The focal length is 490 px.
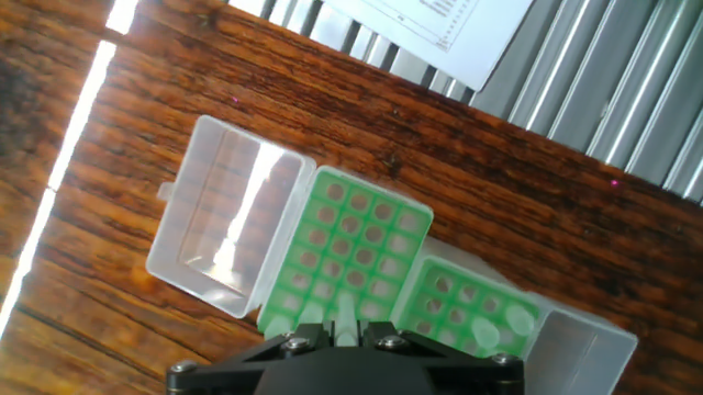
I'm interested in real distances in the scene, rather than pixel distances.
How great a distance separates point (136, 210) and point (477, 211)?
325 millimetres

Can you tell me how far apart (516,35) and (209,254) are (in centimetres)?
34.7

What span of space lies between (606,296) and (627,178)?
0.113 metres

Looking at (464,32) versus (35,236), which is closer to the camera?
(464,32)

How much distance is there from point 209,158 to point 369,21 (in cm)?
19.0

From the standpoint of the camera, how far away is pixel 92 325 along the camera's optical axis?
0.491 meters

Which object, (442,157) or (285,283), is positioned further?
(442,157)

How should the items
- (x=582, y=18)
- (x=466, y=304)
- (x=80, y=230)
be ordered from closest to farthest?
(x=466, y=304) < (x=582, y=18) < (x=80, y=230)

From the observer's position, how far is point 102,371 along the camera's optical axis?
0.496m

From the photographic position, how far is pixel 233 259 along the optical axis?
0.469 meters

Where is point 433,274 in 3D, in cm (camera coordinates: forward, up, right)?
(33.6, -5.6, 5.3)

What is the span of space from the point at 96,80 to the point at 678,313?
1.937ft

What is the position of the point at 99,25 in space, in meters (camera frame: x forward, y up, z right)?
(0.461, 0.154, -0.236)

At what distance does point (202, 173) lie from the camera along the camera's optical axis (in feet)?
1.329

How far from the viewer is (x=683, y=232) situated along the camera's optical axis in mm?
464

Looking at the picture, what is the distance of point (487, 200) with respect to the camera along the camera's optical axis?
466 mm

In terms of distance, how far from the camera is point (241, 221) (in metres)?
0.464

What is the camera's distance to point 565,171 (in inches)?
18.18

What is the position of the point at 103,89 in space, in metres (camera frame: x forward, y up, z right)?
(0.467, 0.097, -0.235)

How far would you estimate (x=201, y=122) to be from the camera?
0.370m

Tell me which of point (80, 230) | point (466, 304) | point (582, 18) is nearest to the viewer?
point (466, 304)

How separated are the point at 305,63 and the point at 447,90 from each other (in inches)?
5.24

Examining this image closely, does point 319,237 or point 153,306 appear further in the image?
point 153,306
